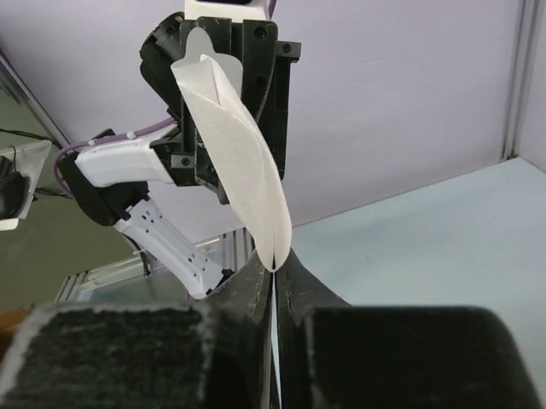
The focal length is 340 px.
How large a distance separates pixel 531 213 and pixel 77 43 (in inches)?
37.99

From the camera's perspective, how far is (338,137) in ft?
2.627

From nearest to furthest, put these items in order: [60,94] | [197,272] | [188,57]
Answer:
[188,57], [197,272], [60,94]

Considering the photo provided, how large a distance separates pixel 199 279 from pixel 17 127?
0.514 metres

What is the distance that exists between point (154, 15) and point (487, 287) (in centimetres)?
78.3

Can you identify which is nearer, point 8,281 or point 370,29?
point 370,29

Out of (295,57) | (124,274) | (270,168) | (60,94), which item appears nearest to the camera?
(270,168)

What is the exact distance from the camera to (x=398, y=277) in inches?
26.50

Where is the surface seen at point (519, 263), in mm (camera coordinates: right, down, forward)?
(455, 107, 617)

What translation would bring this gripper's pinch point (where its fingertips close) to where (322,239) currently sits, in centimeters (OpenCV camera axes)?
(11.2, 6.5, 66.9)

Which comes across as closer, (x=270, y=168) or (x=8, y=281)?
(x=270, y=168)

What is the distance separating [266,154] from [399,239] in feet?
2.294

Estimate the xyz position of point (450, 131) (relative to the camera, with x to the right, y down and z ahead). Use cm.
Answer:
(43.7, -18.9, 83.5)

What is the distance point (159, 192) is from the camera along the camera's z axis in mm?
846

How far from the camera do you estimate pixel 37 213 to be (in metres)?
1.606

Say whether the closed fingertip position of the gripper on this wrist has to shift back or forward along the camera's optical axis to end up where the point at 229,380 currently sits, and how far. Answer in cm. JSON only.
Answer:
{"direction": "back", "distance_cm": 11.2}

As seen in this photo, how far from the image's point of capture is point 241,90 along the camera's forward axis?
7.84 inches

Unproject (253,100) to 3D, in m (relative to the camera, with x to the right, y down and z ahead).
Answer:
(-0.014, -0.064, 0.202)

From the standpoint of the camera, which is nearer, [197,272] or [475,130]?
[197,272]

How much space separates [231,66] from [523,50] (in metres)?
0.812

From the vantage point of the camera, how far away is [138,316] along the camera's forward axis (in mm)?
34

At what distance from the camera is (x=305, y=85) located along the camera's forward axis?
2.348ft

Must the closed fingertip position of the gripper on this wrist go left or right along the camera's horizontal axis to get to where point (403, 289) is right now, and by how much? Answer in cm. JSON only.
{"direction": "right", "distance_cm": 25.0}

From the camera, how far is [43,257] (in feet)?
5.707

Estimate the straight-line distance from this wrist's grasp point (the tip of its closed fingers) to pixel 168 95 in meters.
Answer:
0.218

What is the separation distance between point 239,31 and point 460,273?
0.623 meters

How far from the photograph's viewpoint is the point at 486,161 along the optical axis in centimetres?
90.8
